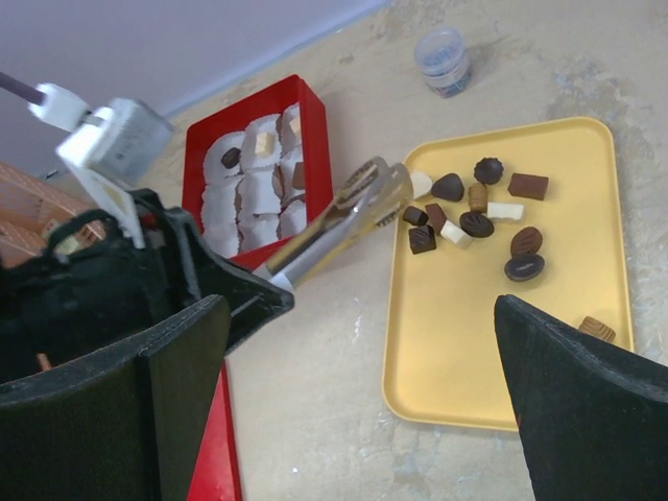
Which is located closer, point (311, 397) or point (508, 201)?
point (508, 201)

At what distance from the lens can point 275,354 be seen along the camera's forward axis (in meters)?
0.536

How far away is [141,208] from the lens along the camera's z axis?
0.839ft

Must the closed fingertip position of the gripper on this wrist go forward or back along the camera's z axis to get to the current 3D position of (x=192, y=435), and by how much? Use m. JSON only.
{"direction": "back", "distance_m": 0.029}

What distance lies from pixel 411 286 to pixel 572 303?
0.158 meters

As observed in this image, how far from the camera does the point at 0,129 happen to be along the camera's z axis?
897 mm

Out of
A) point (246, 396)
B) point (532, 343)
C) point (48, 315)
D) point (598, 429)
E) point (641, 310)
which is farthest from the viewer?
point (246, 396)

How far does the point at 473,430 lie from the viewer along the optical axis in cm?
39.8

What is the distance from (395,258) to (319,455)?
221 millimetres

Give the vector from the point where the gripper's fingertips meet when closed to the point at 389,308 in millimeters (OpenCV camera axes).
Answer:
(50, 43, 322)

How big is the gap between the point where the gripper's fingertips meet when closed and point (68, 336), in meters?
0.178

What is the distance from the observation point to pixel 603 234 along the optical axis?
399 mm

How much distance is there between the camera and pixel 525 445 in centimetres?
12.0

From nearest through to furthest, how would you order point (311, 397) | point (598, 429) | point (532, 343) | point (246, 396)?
point (598, 429) → point (532, 343) → point (311, 397) → point (246, 396)

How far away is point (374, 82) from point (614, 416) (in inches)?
23.67

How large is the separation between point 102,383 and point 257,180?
0.576 m

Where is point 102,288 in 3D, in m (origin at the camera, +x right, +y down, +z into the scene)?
(-0.124, 0.021, 0.252)

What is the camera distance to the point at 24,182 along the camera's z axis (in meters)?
0.701

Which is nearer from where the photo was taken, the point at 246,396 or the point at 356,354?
the point at 356,354

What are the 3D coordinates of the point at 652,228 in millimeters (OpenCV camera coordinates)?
(285, -20, 383)

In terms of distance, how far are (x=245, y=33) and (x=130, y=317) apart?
2.035 feet

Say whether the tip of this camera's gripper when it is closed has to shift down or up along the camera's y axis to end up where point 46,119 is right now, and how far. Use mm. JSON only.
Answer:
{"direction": "up", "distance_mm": 85}

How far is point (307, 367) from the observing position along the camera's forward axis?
50.8 cm

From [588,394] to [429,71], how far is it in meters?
0.500

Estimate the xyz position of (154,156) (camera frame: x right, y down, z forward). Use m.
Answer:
(-0.092, -0.049, 0.241)

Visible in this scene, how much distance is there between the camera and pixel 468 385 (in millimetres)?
413

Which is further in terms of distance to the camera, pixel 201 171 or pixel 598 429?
pixel 201 171
